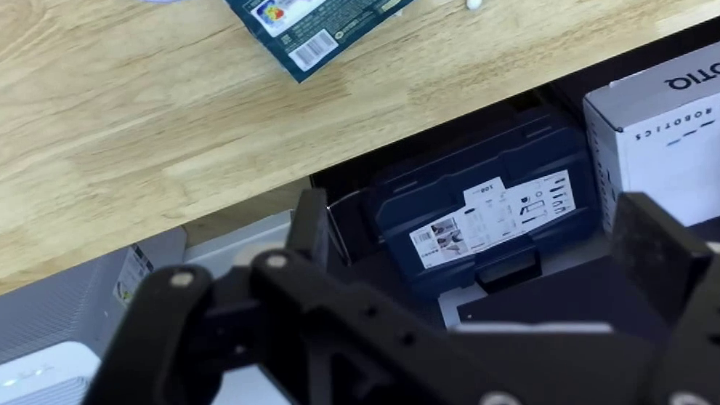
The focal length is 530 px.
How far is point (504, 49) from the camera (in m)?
0.527
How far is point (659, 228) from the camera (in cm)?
13.5
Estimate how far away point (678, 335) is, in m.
0.087
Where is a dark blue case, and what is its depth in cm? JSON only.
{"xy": [535, 147], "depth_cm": 87.2}
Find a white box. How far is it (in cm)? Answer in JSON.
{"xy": [665, 116], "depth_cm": 77.2}
